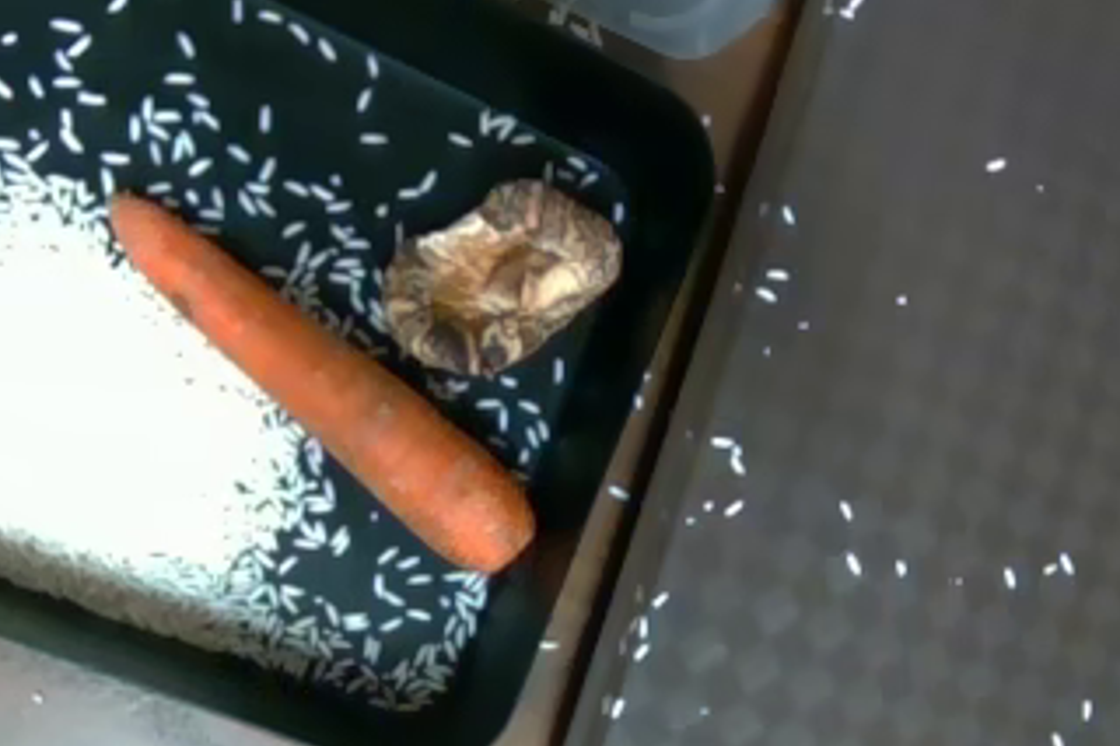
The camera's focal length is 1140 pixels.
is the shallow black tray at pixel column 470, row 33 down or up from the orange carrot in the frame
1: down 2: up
2

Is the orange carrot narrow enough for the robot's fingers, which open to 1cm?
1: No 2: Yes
1

